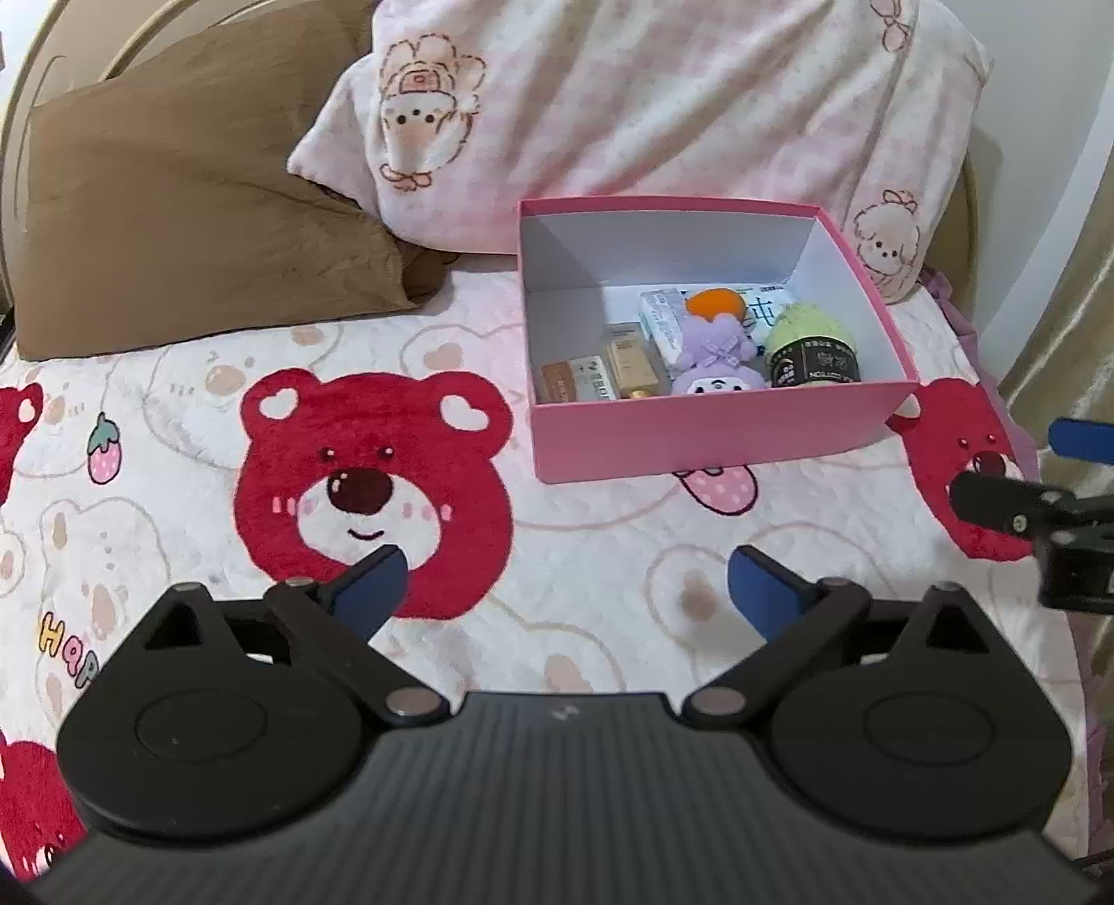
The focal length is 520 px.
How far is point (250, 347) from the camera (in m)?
0.443
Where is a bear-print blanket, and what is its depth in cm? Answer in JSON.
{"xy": [237, 463], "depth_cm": 38.0}
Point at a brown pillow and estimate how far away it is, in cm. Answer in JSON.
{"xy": [172, 224], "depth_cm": 38.4}
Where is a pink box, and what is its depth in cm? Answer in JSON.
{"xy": [590, 255], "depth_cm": 45.6}
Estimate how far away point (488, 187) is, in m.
0.410
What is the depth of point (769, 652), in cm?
7.1
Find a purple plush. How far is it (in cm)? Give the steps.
Pixel: (717, 347)
Endpoints: (679, 355), (757, 349)
Apparent span = √((757 - 679)² + (355 - 349)²) = 78 px
Actual span ≈ 6.4 cm
Depth = focal length · actual span / apparent span = 520 · 6.4 / 78 = 42.7 cm
